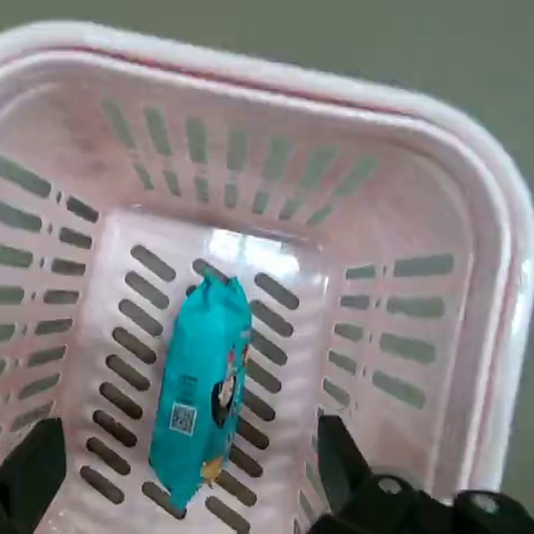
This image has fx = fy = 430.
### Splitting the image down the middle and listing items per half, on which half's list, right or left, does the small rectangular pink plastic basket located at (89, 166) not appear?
right

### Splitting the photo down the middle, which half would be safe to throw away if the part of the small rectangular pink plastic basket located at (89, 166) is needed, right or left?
right

